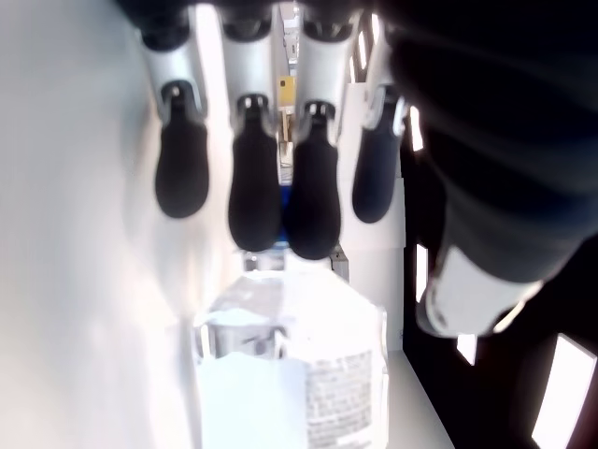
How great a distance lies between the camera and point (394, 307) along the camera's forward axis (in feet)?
23.758

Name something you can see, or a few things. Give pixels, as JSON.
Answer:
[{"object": "bottle", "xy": [300, 373]}]
